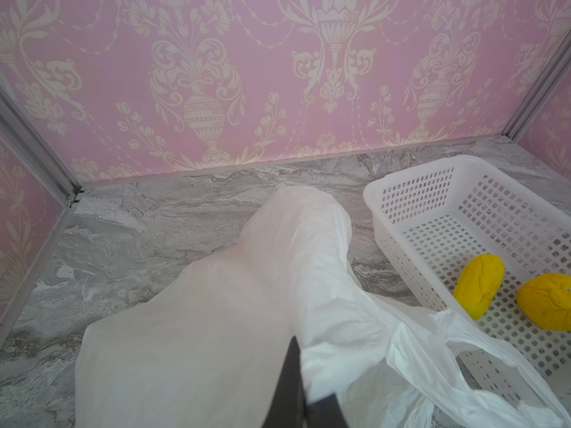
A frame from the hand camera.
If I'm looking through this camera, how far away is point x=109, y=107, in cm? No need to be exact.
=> 49 cm
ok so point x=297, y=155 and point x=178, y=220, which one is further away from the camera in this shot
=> Point x=297, y=155
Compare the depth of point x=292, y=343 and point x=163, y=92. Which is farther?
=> Point x=163, y=92
